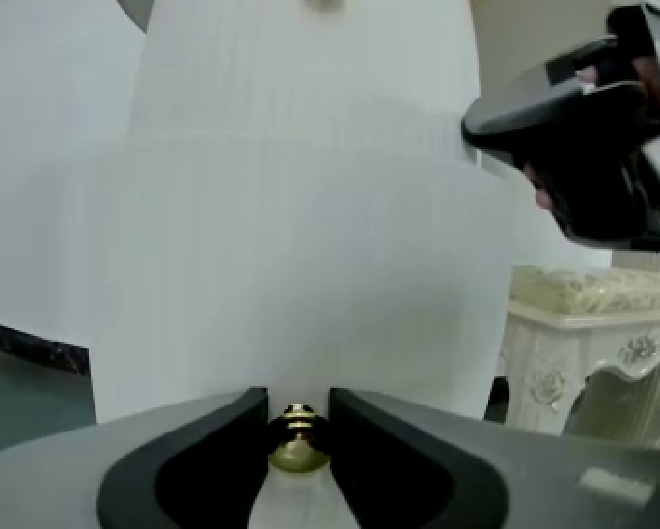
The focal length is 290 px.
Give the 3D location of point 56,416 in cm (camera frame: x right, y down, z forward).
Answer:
(-58.3, 34.2, 44.3)

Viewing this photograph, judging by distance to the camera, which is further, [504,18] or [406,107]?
[504,18]

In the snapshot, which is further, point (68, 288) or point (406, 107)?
point (68, 288)

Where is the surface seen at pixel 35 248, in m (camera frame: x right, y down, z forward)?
(-0.795, -0.035, 0.572)

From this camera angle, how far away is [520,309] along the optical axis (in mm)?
243

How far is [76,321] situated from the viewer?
60.6 cm

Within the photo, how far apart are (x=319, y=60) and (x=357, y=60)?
0.022m

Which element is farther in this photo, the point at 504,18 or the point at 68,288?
the point at 68,288

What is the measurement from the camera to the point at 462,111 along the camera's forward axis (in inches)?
6.58

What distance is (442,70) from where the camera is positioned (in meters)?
0.158

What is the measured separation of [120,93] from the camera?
22.59 inches

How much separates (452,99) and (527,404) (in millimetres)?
244

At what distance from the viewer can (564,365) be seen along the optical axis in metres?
0.205

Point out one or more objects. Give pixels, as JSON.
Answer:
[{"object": "drawer knob", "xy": [298, 441]}]

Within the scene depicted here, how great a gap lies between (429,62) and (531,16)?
0.283 m

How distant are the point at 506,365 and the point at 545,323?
5.3 cm

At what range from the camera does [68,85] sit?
0.544 m

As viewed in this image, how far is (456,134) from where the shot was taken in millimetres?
165
